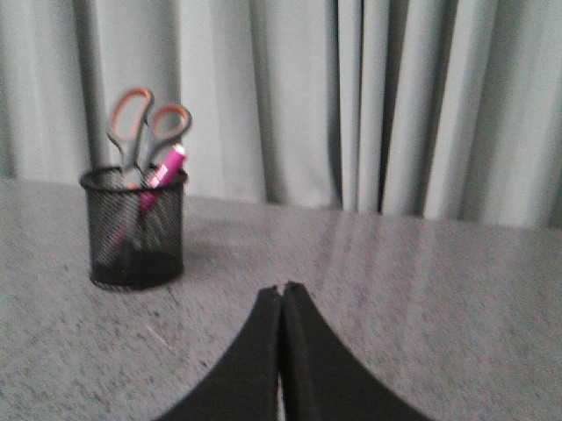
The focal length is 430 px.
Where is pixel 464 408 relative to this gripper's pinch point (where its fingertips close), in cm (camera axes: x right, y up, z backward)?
(10.6, -9.1, -14.0)

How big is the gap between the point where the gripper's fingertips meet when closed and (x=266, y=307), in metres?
0.022

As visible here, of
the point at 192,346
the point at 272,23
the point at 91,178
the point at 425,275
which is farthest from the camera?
the point at 272,23

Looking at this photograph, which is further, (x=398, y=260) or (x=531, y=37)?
(x=531, y=37)

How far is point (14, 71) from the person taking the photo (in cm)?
70.2

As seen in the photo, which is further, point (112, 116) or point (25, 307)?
point (112, 116)

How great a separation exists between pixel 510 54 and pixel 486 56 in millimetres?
31

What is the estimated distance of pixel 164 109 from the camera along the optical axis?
44.9cm

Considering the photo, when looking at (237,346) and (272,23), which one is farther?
(272,23)

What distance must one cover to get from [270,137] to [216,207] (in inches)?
5.30

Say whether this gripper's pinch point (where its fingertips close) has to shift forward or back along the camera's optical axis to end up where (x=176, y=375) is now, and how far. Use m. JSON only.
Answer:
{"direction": "forward", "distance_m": 0.154}

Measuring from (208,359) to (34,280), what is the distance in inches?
7.89

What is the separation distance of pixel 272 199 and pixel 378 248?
23.0 cm

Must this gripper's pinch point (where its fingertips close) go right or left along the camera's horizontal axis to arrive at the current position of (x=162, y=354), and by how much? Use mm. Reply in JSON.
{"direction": "left", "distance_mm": 83}

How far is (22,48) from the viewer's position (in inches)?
26.89

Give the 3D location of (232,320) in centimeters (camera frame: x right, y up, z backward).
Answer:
(-4.0, -9.2, -33.3)

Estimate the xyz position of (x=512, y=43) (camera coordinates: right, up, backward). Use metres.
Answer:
(0.286, 0.198, -0.543)

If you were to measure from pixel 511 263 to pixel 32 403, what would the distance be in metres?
0.443

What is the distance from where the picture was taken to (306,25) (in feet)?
1.925

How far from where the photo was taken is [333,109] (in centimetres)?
61.1

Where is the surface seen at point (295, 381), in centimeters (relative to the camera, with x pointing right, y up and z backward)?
(0.2, -3.0, -7.2)

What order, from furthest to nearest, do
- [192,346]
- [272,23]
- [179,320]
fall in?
[272,23] > [179,320] > [192,346]

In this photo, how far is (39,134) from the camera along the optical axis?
682 mm

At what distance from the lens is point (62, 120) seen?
66.2 cm

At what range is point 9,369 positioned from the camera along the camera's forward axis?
27.3cm

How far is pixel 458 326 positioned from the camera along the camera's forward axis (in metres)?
0.341

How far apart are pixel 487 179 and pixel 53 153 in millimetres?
651
